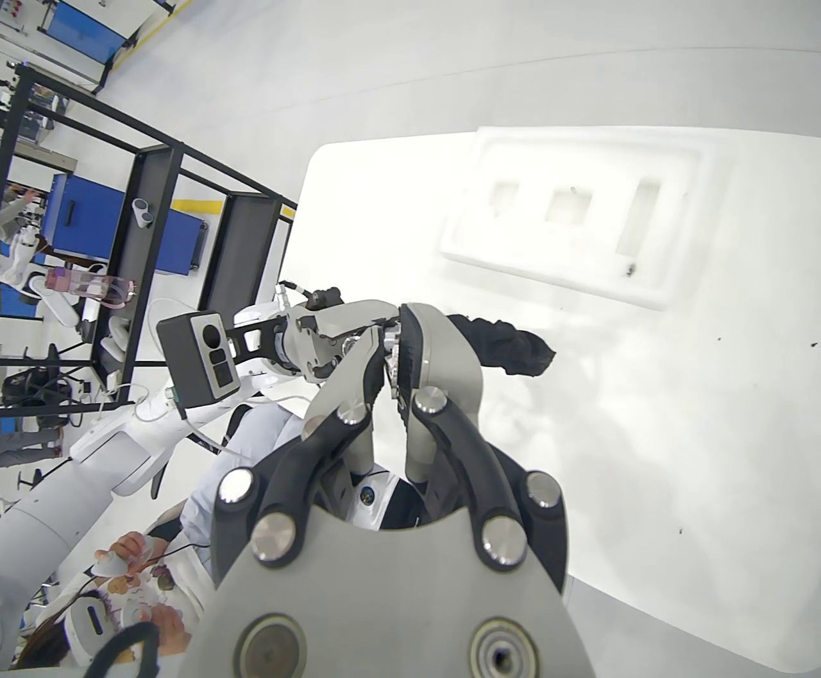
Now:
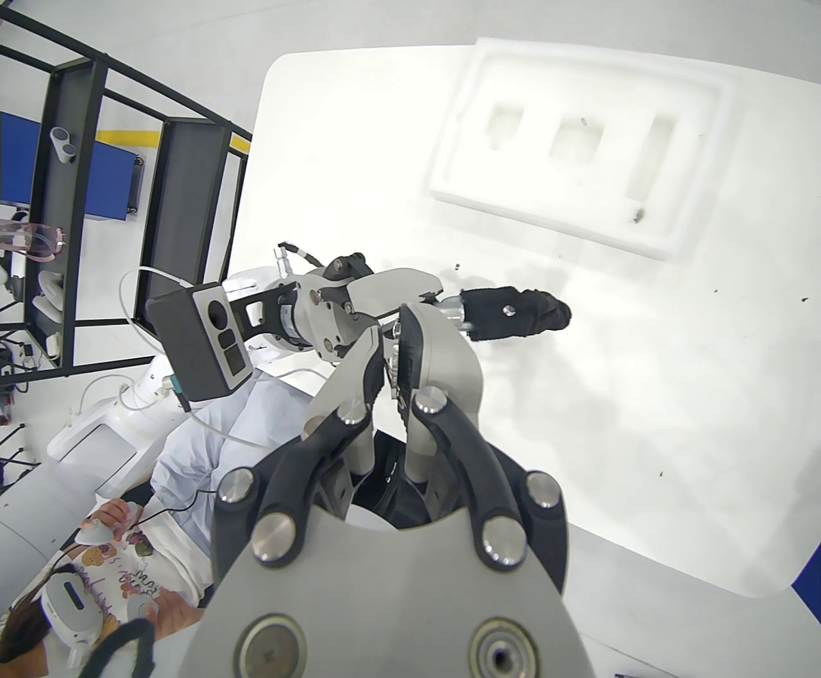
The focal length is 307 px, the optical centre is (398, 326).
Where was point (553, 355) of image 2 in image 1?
[556, 402]
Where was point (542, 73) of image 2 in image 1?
[535, 152]
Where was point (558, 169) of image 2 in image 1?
[553, 231]
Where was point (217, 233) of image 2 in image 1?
[264, 285]
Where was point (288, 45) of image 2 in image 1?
[334, 130]
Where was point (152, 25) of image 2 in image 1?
[223, 113]
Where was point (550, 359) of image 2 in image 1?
[554, 406]
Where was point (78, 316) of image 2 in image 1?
[138, 357]
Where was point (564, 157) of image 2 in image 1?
[558, 221]
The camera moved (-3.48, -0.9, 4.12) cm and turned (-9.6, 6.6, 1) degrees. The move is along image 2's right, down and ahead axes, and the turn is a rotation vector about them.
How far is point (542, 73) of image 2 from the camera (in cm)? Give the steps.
In image 1: (535, 152)
Lens distortion: too large to triangulate
Depth by eye ≈ 35.9 cm
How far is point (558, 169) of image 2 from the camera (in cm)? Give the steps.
In image 1: (553, 231)
Lens distortion: too large to triangulate
Depth by eye ≈ 36.2 cm
